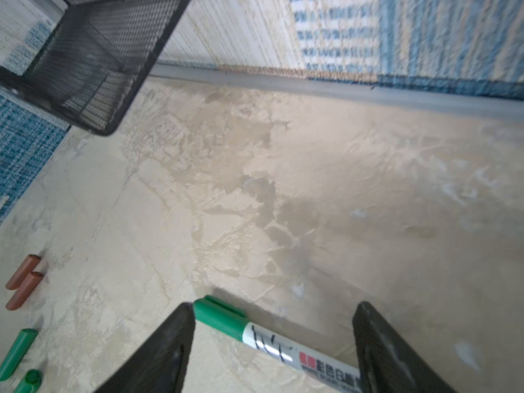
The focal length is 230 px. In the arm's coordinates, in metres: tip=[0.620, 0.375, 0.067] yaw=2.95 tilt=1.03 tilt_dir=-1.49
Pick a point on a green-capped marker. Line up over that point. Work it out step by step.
Green-capped marker: at (279, 350)
Where the gripper would land: (301, 319)
Error right in the picture ~ -0.011 m
Error up in the picture ~ -0.013 m
Picture right, in the arm's axes = (cos(yaw), sin(yaw)) = (cos(2.95), sin(2.95)) = (-0.982, 0.190)
Picture up, in the arm's axes = (-sin(yaw), cos(yaw)) = (-0.190, -0.982)
Move = error right * picture right + error up * picture up = -0.011 * (-0.982, 0.190) + (-0.013) * (-0.190, -0.982) = (0.013, 0.011) m
Goal = tip + move = (0.620, 0.375) + (0.013, 0.011) = (0.633, 0.386) m
Length of the move = sqrt(0.013**2 + 0.011**2) = 0.017 m
Lined up to begin with (within 0.02 m)? 0.017 < 0.02, so yes
